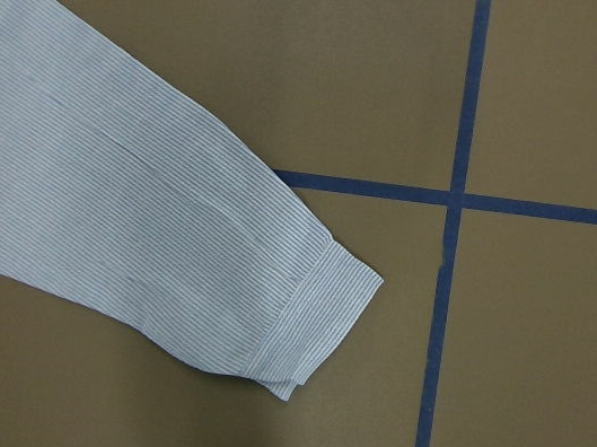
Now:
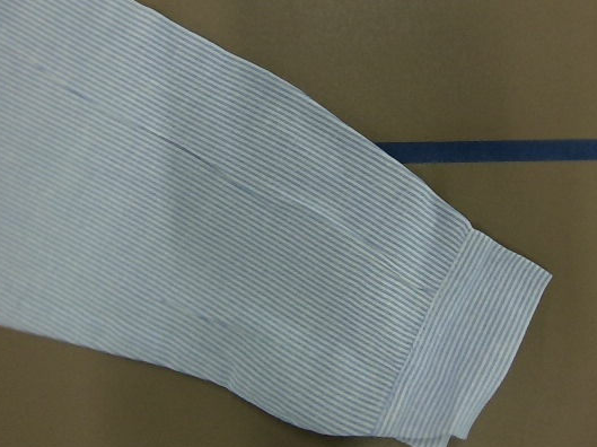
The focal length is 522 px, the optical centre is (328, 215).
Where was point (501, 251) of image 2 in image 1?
[351, 258]
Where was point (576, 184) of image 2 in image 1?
[410, 218]
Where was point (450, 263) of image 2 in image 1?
[314, 262]
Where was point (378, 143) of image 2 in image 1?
[274, 170]
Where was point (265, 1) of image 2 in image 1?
[207, 55]
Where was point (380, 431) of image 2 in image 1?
[245, 373]
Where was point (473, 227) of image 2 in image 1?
[333, 239]
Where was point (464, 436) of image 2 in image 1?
[302, 382]
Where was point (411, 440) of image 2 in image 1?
[266, 383]
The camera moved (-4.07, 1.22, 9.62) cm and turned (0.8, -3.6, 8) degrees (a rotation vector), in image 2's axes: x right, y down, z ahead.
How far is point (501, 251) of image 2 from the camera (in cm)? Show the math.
In image 1: (351, 258)
Lens distortion: small
With the camera's turn undone = (351, 258) rotated by (-0.8, 3.6, -8) degrees = (390, 260)
Parallax in x = 390 - 501 = -111 px
Pixels from centre = 390 - 328 = 62 px
Depth = (focal length * move right - pixels from centre * move ahead) / parallax = (522 * (-4.07) - 62 * 9.62) / (-111) = (-2124.54 - 596.44) / (-111) = -2720.98 / (-111) = 24.5 cm
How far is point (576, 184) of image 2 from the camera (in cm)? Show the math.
In image 1: (410, 218)
Lens distortion: small
With the camera's turn undone = (410, 218) rotated by (-0.8, 3.6, -8) degrees = (444, 211)
Parallax in x = 444 - 576 = -132 px
Pixels from centre = 444 - 328 = 116 px
Depth = (focal length * move right - pixels from centre * move ahead) / parallax = (522 * (-4.07) - 116 * 9.62) / (-132) = (-2124.54 - 1115.92) / (-132) = -3240.46 / (-132) = 24.5 cm
